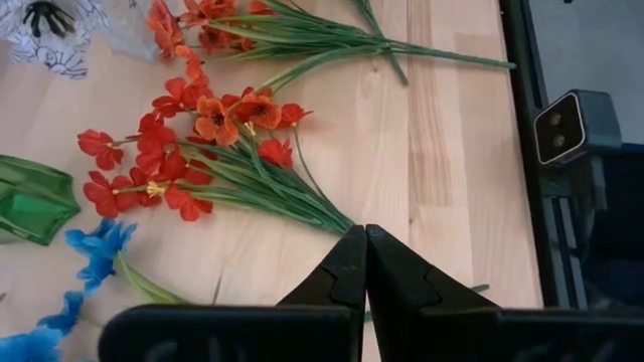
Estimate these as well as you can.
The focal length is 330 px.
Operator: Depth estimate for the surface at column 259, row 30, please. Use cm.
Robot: 28.5
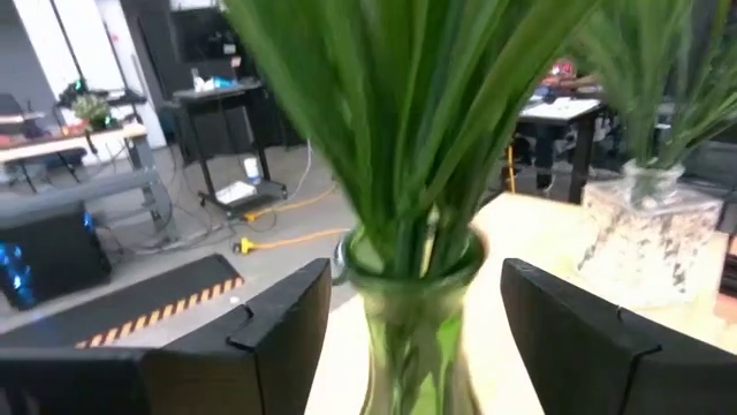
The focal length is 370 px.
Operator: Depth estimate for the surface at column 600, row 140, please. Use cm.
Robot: 269.9
